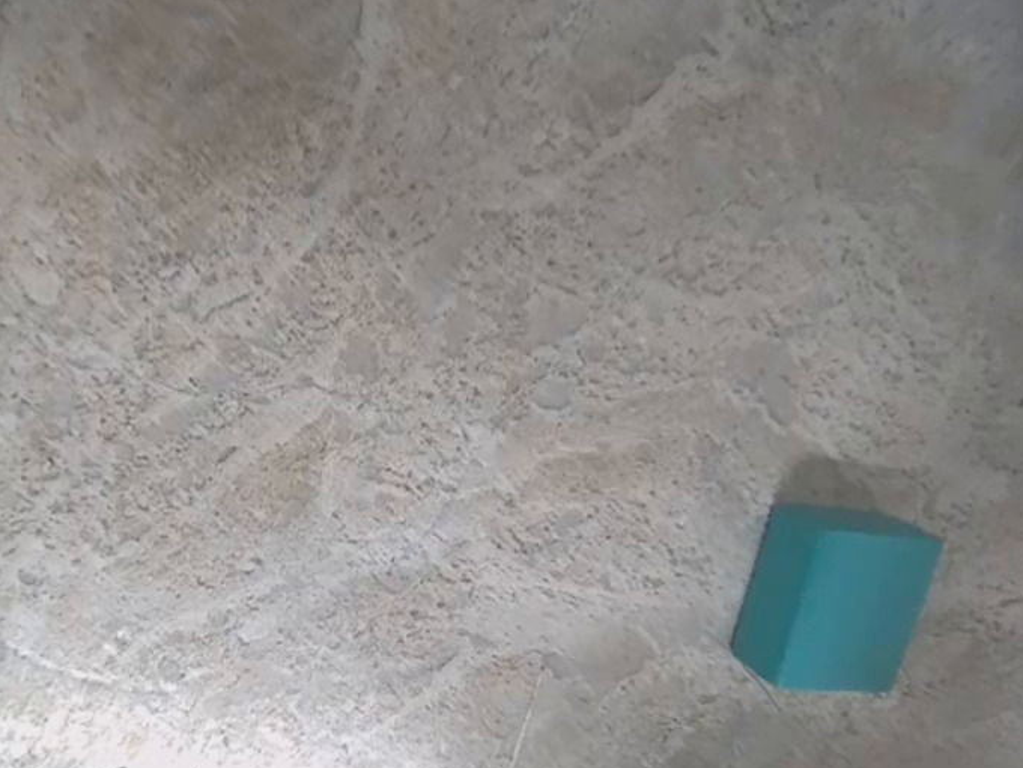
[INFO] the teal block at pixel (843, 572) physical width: 3.2 cm
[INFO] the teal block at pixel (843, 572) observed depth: 18.3 cm
